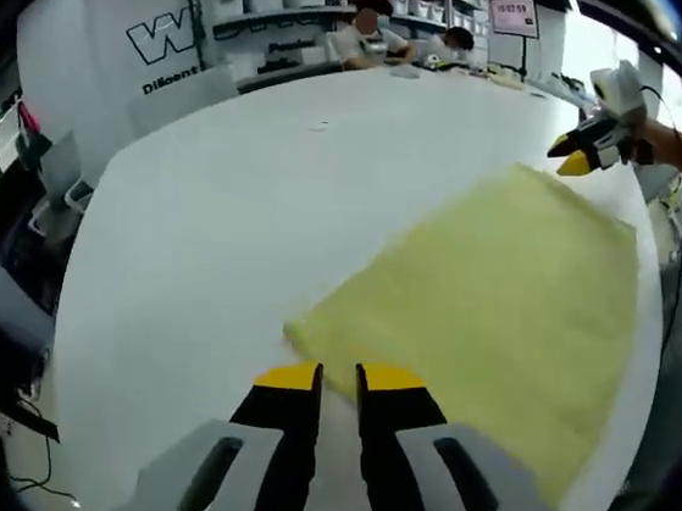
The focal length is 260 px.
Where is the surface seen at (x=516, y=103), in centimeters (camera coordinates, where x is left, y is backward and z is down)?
(-60.4, -61.4, -51.3)

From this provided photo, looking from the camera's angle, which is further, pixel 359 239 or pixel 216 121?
pixel 216 121

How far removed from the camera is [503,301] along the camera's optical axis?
15.4 centimetres

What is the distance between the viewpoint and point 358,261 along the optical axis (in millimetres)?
191

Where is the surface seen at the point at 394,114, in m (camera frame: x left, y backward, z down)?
(-0.103, -0.431, -0.266)

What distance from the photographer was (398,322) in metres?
0.153

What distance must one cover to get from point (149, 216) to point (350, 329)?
0.287 metres

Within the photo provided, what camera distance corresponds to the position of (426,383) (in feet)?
0.405

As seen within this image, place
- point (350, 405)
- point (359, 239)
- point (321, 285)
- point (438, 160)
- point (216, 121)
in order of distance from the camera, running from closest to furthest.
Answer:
point (350, 405) → point (321, 285) → point (359, 239) → point (438, 160) → point (216, 121)

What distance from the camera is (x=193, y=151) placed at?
39.2cm

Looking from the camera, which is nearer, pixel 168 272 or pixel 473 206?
pixel 168 272

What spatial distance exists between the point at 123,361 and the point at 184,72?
2589 mm

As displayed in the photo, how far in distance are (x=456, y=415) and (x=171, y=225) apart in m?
0.307

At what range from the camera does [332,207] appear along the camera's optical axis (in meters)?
0.237

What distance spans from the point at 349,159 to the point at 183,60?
8.136ft

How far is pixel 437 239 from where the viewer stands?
0.653 feet

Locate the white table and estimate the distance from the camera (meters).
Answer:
(243,189), 0.274 meters

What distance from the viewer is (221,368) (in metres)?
0.137

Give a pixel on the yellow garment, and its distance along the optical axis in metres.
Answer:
(493, 294), 0.159 metres
